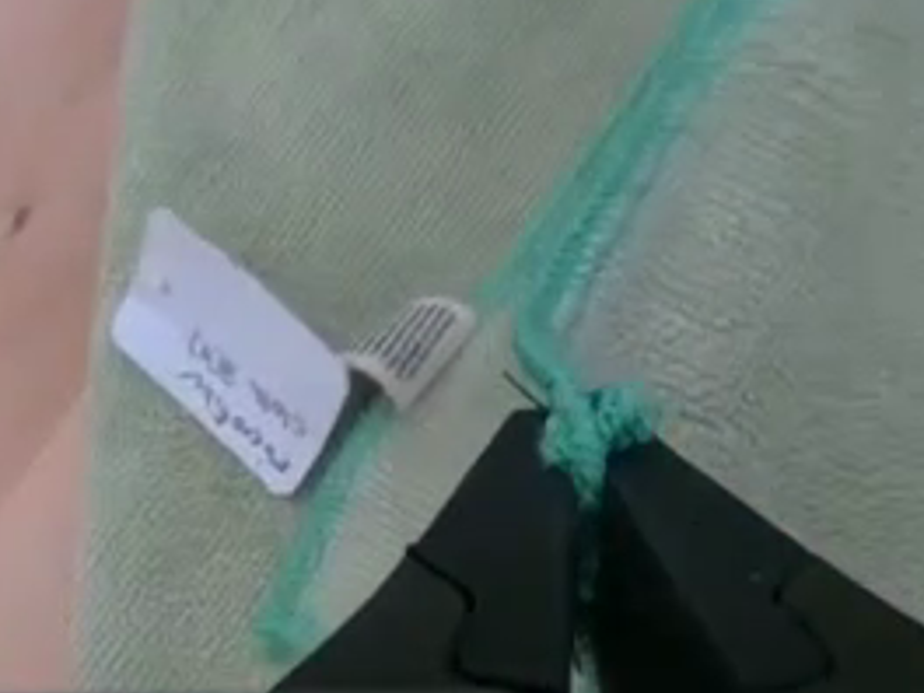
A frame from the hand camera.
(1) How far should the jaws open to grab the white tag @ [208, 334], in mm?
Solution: 27 millimeters
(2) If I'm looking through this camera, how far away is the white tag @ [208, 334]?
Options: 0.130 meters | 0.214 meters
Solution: 0.214 meters
